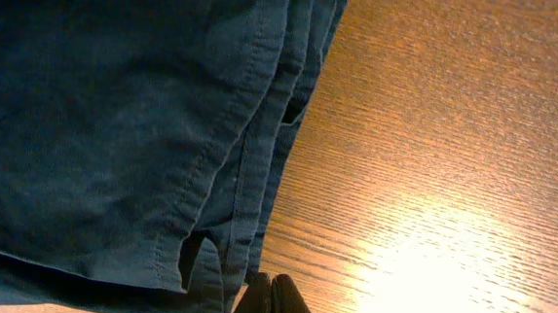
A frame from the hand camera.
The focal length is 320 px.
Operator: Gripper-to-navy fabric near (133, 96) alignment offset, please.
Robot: Left: 62 mm, up: 44 mm
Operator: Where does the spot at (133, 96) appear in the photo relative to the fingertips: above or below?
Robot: Above
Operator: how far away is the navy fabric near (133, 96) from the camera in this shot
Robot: 142 mm
